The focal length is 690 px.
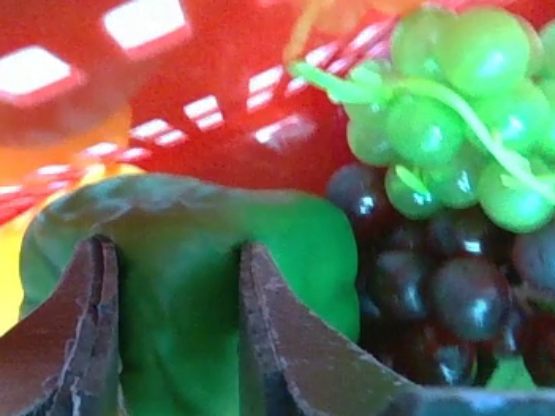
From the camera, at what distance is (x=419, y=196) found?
0.635 feet

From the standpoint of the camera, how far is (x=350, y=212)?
0.687 ft

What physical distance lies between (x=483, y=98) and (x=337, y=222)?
43 mm

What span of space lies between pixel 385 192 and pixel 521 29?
0.214 ft

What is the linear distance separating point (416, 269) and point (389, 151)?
0.034m

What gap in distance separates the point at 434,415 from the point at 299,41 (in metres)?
0.144

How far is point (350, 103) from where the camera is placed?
0.595 feet

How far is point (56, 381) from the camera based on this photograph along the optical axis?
0.074 m

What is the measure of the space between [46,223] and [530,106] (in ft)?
0.365

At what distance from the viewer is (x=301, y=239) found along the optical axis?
5.83 inches

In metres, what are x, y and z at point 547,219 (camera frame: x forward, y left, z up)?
(0.174, -0.065, -0.002)

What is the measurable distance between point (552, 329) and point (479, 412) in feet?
0.535

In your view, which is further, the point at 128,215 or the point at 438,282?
the point at 438,282

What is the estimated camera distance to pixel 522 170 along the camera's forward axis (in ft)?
0.531

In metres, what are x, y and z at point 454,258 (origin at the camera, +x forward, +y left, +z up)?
(0.190, -0.046, -0.013)

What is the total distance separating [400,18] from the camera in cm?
17.3

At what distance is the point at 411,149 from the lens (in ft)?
0.568

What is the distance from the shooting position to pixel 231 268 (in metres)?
0.122

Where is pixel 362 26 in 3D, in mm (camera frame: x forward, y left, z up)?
(173, -21, 46)
